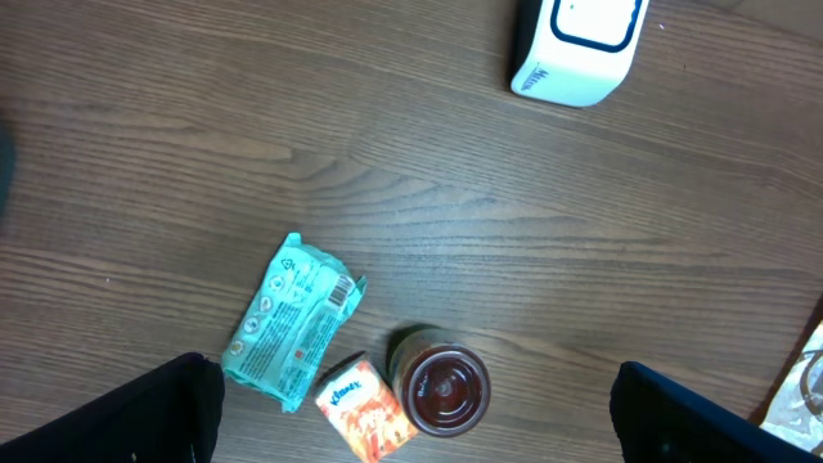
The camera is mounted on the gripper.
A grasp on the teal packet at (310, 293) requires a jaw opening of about seven centimetres.
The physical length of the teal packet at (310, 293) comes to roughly eleven centimetres.
